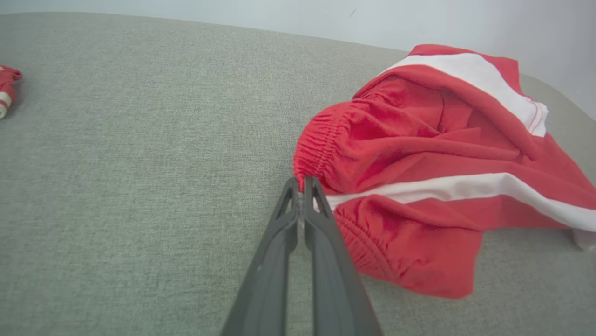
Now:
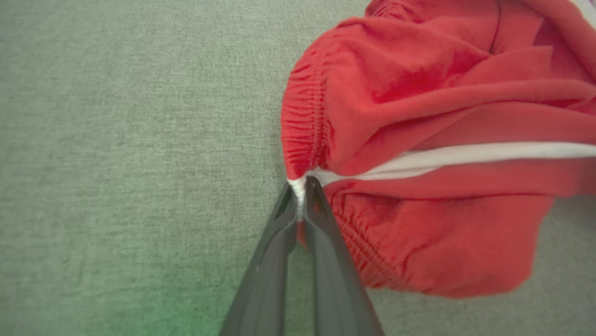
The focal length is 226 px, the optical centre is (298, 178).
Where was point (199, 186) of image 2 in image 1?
[234, 222]
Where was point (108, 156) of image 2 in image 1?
[174, 200]
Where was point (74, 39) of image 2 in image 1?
[143, 113]
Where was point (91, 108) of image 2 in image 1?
[160, 166]
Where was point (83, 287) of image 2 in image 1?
[157, 288]
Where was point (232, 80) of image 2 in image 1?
[255, 148]
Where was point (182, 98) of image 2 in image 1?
[222, 161]
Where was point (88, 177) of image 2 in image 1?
[160, 214]
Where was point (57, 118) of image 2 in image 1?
[136, 172]
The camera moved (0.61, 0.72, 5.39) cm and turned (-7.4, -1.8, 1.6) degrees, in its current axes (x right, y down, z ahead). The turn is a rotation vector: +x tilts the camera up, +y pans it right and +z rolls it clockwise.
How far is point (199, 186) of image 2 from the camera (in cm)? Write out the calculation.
Match in image 1: (234, 222)
Lens distortion: small
Without the rotation = (234, 222) rotated by (7.4, 1.8, -1.6) degrees = (243, 194)
Shift in x = 243 − 199 = 44 px
Pixels from centre = 243 − 298 = -55 px
Depth = (focal length × move right − pixels from centre × move ahead) / shift = (226 × 0.61 − (-55) × 5.39) / 44 = (137.86 − (-296.45)) / 44 = 434.31 / 44 = 9.9 cm
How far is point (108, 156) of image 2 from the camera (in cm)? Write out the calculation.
Match in image 1: (174, 200)
Lens distortion: too large to triangulate
Depth by eye ≈ 9.5 cm
